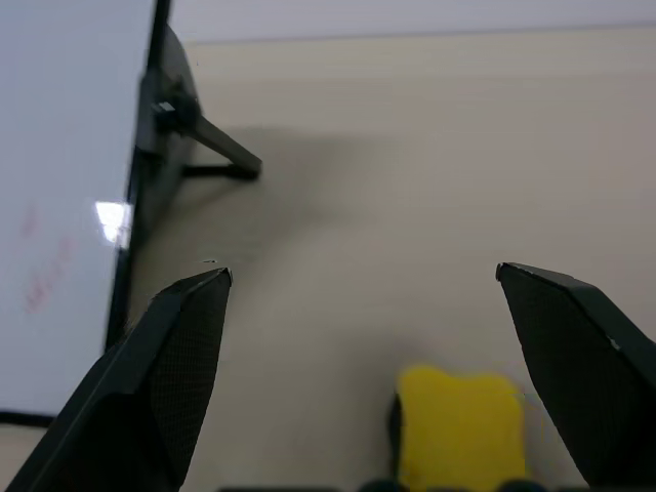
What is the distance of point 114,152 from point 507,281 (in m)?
0.148

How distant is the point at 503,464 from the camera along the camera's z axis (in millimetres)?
124

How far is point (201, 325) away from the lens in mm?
82

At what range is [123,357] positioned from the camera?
0.207ft

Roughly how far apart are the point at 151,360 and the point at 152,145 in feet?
0.362

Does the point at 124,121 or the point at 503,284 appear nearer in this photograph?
the point at 503,284

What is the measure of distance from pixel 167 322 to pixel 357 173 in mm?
193

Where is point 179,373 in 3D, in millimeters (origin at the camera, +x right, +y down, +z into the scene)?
(-25, 22, 69)

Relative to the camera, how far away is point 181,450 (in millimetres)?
71

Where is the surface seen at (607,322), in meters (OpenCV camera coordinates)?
(0.048, 0.013, 0.068)

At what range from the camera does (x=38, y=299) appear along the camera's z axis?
0.151 metres

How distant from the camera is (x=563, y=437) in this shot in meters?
0.077

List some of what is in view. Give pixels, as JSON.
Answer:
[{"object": "eraser", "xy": [461, 428]}]

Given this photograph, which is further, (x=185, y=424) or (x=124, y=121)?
(x=124, y=121)

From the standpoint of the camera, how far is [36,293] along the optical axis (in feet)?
0.497

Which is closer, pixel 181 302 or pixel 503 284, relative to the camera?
pixel 181 302

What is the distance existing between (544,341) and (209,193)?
0.675 ft

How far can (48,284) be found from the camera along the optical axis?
152 millimetres
